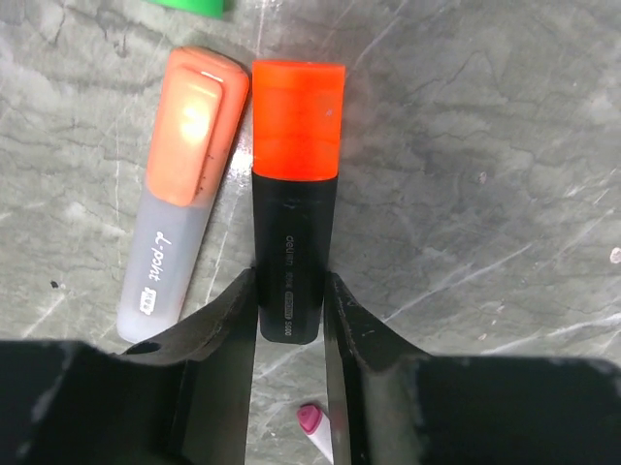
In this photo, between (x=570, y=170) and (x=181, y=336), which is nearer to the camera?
(x=181, y=336)

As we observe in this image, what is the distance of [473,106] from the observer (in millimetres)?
118

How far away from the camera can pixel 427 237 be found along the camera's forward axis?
0.141 m

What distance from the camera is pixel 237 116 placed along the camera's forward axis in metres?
0.113

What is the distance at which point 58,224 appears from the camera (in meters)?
0.147

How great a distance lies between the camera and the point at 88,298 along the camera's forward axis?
16.4 cm

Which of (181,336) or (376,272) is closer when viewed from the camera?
(181,336)

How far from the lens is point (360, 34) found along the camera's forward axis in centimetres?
11.0

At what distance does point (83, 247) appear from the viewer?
15.1 centimetres

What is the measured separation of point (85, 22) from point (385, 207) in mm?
111

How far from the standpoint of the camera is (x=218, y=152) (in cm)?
11.6

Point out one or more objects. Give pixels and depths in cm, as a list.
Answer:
- pale orange cap (195,126): 10.8 cm
- black highlighter (291,242): 12.5 cm
- grey highlighter (169,262): 13.6 cm
- pink-tipped marker (313,421): 18.3 cm
- orange pen cap (297,118): 10.4 cm

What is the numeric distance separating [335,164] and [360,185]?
0.019m

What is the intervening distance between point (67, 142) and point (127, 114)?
0.026 metres

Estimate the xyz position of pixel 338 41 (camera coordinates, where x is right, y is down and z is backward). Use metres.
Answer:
(0.009, -0.057, -0.111)

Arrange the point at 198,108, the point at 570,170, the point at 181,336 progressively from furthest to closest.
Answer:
1. the point at 570,170
2. the point at 198,108
3. the point at 181,336

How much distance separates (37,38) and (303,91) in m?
0.086

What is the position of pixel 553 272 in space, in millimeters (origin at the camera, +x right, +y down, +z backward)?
(95, 15, -146)
